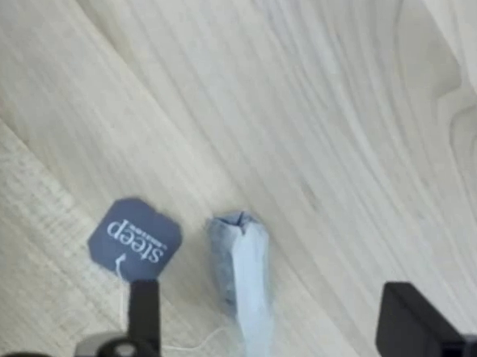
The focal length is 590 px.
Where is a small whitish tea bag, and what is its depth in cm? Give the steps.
Position in the image: (246, 276)
Opposite edges: (221, 294), (269, 288)
Apparent span = √((269 - 221)² + (294 - 288)²) = 48 px
Real span ≈ 1.8 cm
Depth = focal length × real span / apparent span = 590 × 1.8 / 48 = 22.1 cm
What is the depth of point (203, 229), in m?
0.21
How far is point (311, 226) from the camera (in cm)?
21.3
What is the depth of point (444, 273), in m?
0.22
